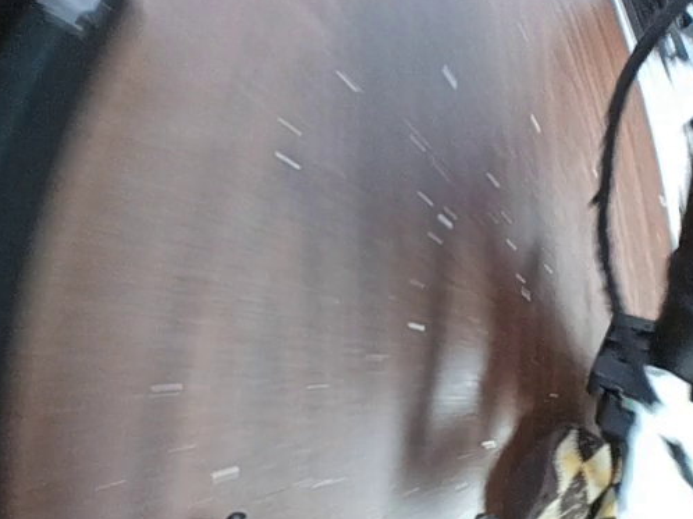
which nearer the surface at (579,434) vs the surface at (128,480)	surface at (128,480)
camera range to the surface at (546,465) (centimetres)	22.2
nearer of the surface at (283,233) and the surface at (383,17)	surface at (283,233)
the surface at (245,22) distance from viewpoint (centimetres)	27.2
